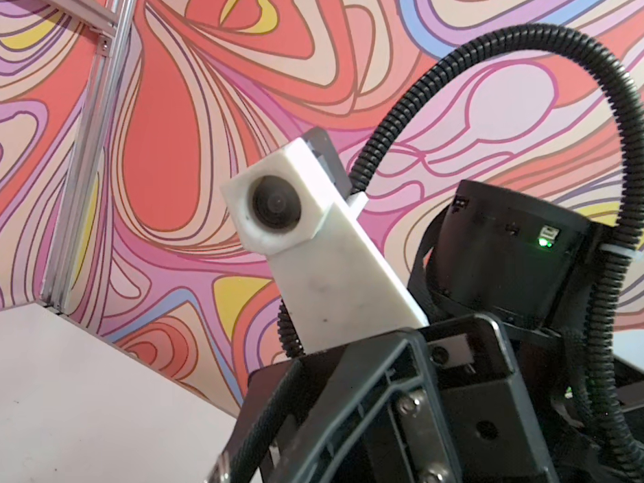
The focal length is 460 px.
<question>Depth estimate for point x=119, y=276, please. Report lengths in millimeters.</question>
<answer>Roughly 749 millimeters.</answer>
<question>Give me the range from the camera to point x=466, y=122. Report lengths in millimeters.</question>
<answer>Looks like 624 millimeters.</answer>
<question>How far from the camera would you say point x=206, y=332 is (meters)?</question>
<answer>The depth is 0.720 meters.</answer>
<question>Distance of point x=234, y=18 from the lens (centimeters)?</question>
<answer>Its depth is about 67.9 centimeters.</answer>
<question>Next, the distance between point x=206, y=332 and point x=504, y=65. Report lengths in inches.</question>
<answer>20.7 inches or so.</answer>
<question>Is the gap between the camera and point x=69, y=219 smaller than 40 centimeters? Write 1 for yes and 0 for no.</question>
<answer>0</answer>
